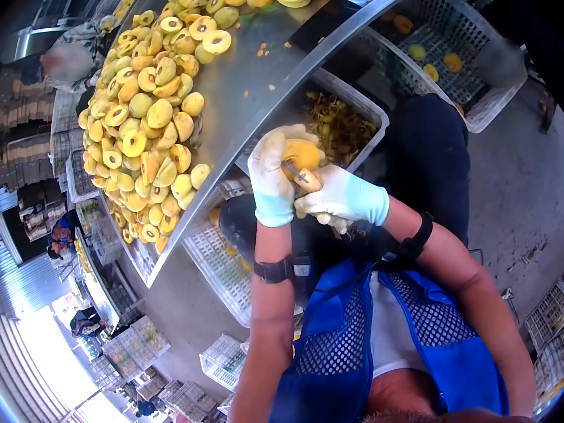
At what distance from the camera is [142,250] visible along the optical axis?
0.797 meters

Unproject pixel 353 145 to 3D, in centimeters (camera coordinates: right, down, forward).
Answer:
(23.1, -21.4, 65.2)

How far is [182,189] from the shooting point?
50.9cm

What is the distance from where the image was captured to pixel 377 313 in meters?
0.256

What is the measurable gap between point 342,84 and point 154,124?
44.5cm

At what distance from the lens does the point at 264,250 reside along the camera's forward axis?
0.337 m

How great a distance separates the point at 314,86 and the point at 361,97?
34.5cm

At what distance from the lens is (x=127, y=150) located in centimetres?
44.2

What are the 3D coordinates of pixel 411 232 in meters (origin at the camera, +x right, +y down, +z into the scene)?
(0.181, 0.028, 0.263)

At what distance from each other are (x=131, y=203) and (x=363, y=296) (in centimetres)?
63.8

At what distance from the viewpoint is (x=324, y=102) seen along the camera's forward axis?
0.693 m

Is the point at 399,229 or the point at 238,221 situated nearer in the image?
the point at 399,229

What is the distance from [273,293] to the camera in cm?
34.2

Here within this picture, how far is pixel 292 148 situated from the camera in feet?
0.923

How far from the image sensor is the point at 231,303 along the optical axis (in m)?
0.826

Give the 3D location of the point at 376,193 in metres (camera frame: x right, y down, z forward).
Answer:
(0.126, -0.025, 0.269)

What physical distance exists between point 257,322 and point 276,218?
0.190 m

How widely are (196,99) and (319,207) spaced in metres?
0.406

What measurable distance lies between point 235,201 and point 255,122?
17.2 centimetres
